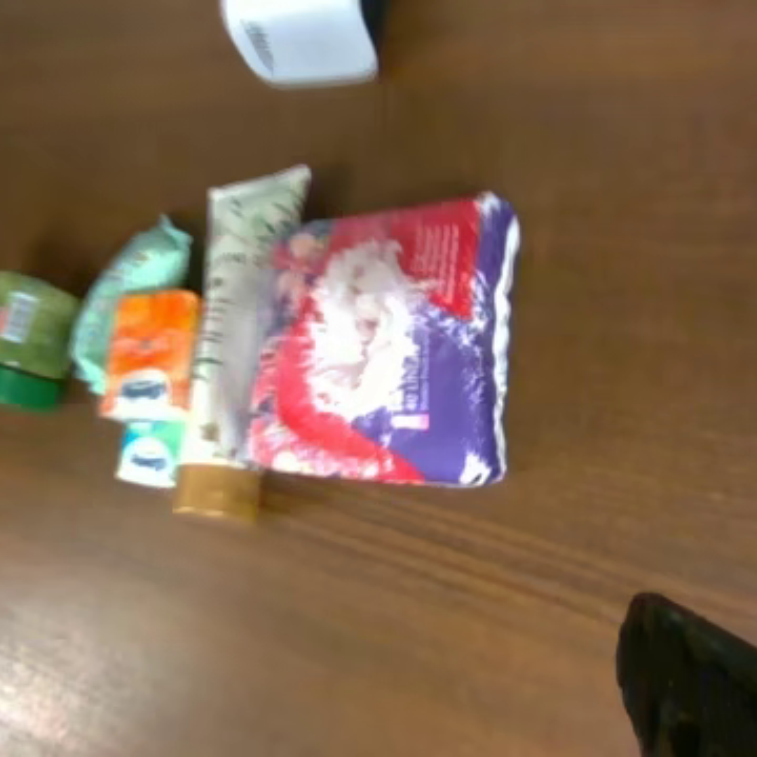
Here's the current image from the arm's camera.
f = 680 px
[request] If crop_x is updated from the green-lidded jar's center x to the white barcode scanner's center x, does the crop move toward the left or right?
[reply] right
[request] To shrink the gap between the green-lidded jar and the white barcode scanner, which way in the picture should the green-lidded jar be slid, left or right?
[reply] right
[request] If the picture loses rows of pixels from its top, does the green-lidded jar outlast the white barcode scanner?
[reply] yes
